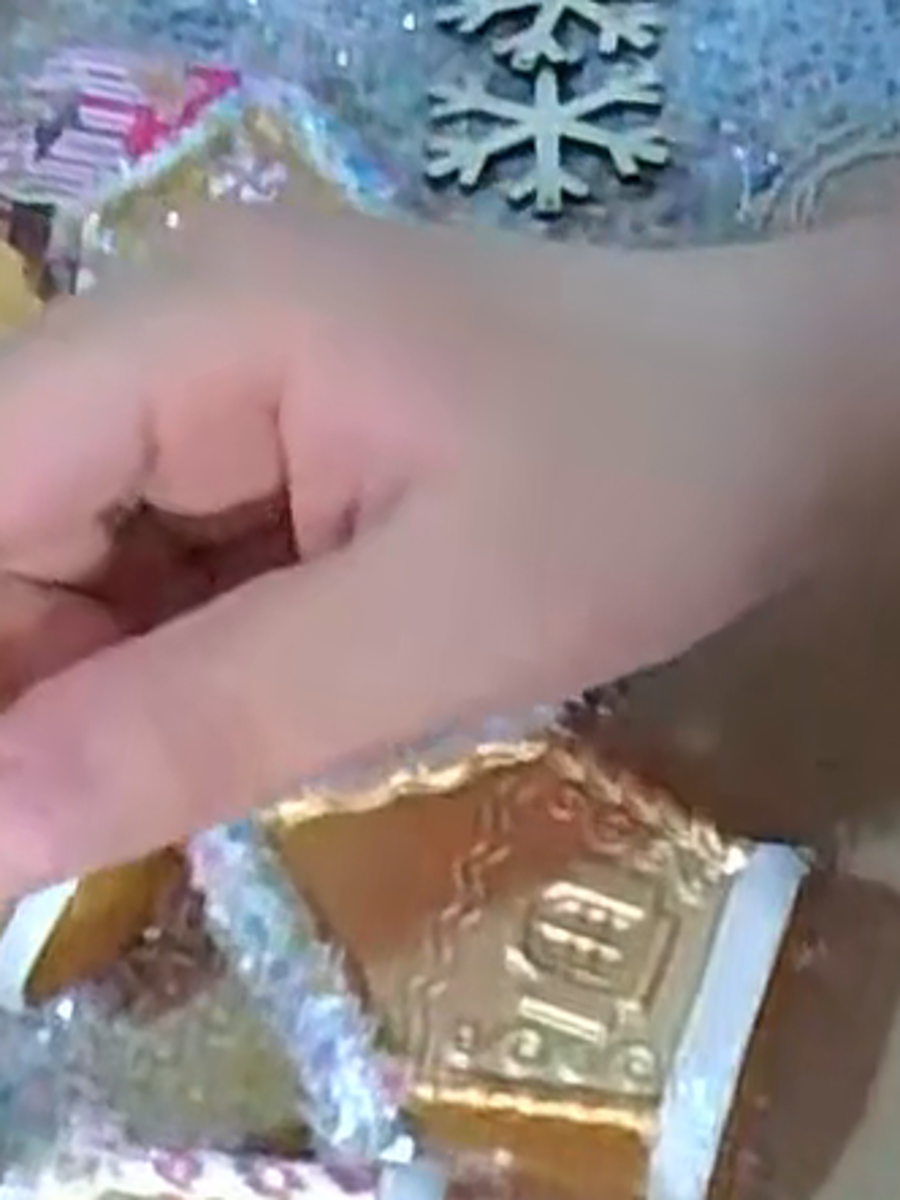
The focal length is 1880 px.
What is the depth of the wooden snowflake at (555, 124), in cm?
41.2
